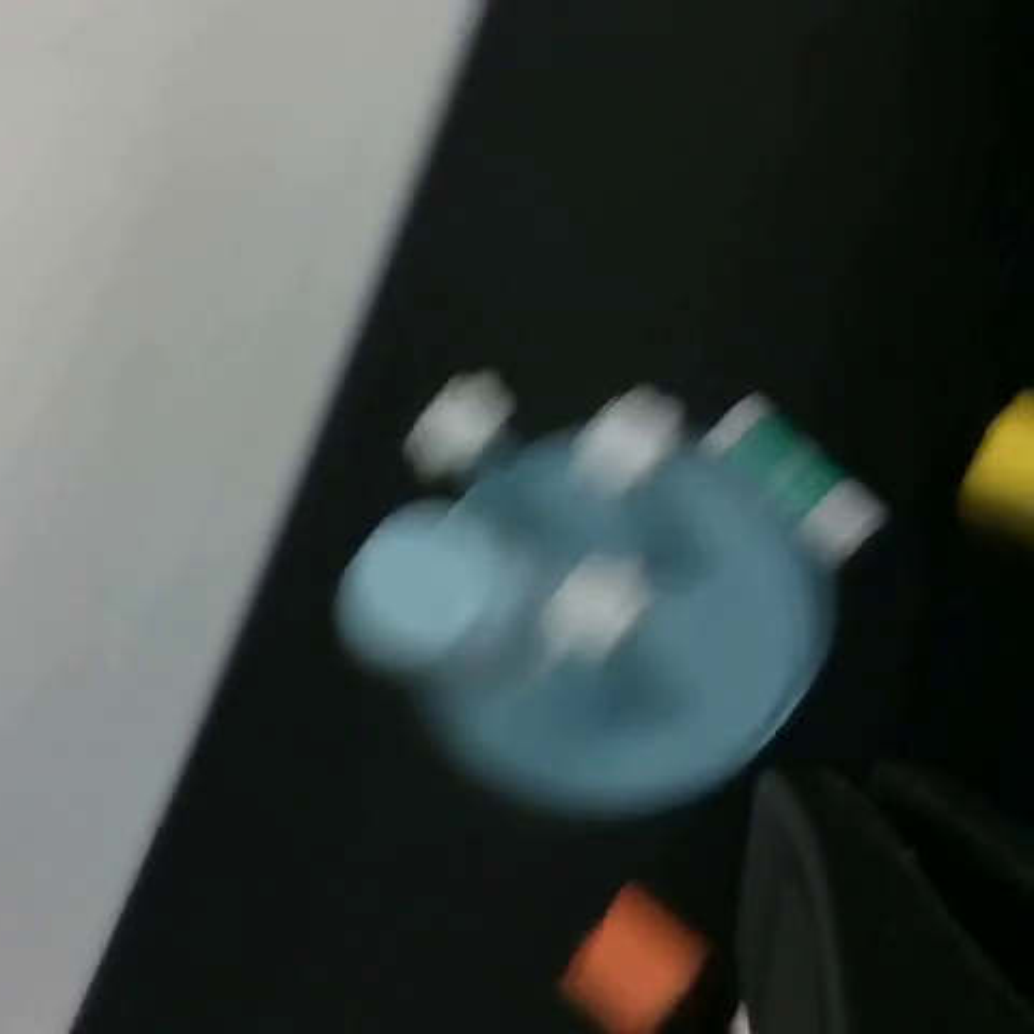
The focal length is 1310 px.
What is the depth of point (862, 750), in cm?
59.1
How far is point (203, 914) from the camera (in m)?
0.687
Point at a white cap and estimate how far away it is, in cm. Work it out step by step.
Pixel: (462, 421)
Edges: (419, 470), (499, 380)
Size in the image = √((499 - 419)² + (470 - 380)²) = 120 px
Actual size ≈ 7.0 cm
Distance from the camera = focal length × actual size / size in the image = 1310 × 7.0 / 120 = 76.4 cm
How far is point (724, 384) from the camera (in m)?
0.698
